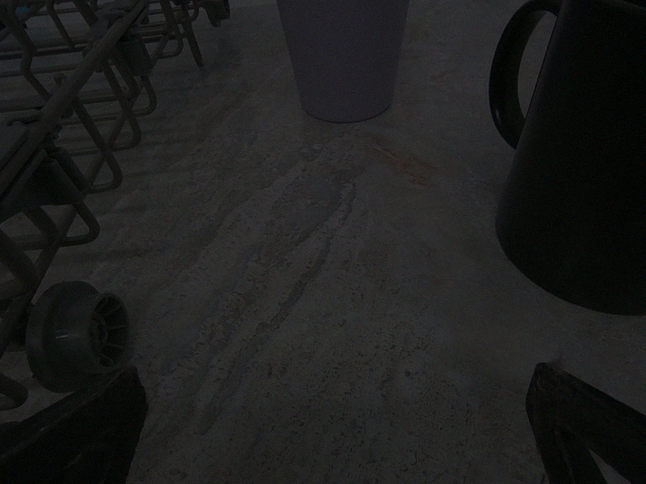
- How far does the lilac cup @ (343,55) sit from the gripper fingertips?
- 7.0 inches
